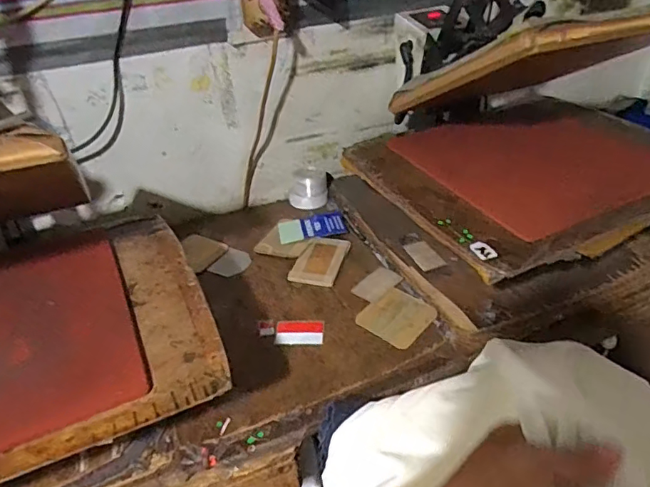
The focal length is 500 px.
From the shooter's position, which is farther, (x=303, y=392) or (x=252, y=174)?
(x=252, y=174)

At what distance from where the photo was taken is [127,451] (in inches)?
27.81

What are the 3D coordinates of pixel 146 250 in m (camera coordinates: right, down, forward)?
(-0.285, 0.012, 0.794)

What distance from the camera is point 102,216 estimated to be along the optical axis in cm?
108.7

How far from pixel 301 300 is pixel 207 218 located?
0.37 m

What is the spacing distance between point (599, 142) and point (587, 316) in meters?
0.33

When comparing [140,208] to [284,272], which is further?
[140,208]

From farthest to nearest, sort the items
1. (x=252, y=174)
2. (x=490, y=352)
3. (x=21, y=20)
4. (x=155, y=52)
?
(x=252, y=174) → (x=155, y=52) → (x=21, y=20) → (x=490, y=352)

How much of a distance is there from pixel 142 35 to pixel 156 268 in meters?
0.46

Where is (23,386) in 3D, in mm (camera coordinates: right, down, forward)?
(-362, 172, 596)

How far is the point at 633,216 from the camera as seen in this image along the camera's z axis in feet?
2.48

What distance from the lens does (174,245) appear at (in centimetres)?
80.6

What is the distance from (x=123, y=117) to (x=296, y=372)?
2.041 feet

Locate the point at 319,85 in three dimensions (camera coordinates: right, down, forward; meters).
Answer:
(-0.012, -0.364, 1.148)

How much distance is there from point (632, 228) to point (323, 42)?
71.8 cm

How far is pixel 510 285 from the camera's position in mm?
905

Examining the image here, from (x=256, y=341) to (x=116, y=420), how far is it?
31.6 centimetres

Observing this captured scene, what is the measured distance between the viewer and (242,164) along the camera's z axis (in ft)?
3.78

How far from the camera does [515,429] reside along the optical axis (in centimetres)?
32.1

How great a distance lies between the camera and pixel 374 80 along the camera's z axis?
3.896 feet

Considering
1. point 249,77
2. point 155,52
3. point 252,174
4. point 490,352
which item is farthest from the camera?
point 252,174

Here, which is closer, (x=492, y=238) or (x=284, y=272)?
(x=492, y=238)

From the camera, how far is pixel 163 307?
696 millimetres
